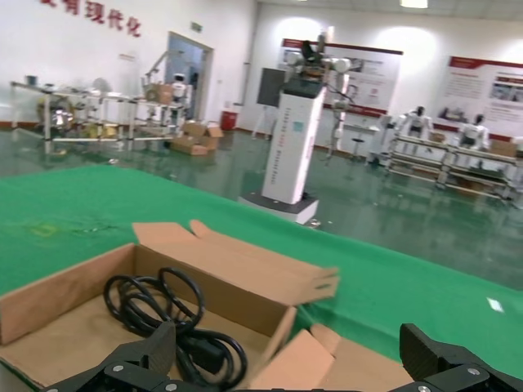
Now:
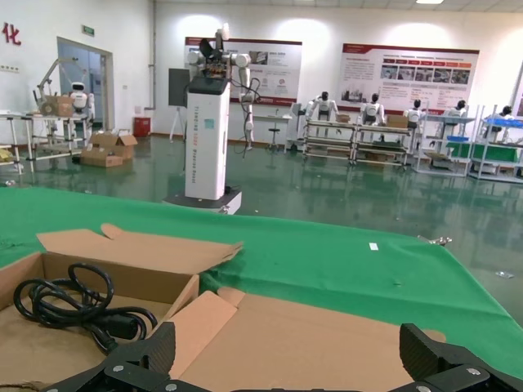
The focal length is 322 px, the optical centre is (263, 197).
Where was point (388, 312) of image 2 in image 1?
out of view
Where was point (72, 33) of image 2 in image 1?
[182, 29]
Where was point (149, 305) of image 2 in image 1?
[235, 329]
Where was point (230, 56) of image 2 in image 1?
[330, 60]
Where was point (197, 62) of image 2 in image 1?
[295, 63]
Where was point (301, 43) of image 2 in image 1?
[402, 53]
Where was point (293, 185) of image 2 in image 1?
[369, 201]
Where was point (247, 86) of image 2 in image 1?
[342, 92]
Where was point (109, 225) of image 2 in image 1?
[198, 222]
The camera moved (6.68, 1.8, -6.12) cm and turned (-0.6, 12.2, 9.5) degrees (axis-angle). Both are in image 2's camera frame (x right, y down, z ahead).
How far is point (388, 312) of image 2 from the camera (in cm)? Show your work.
Match in image 1: out of view, so can't triangulate
Depth ≈ 47.0 cm
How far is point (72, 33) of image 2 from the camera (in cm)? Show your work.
Match in image 1: (182, 29)
Lens distortion: small
With the camera's turn undone = (182, 29) rotated by (0.6, -12.2, -9.5) degrees = (72, 32)
Shift in y = 32 - 33 = -1 px, too small to triangulate
Depth ≈ 515.6 cm
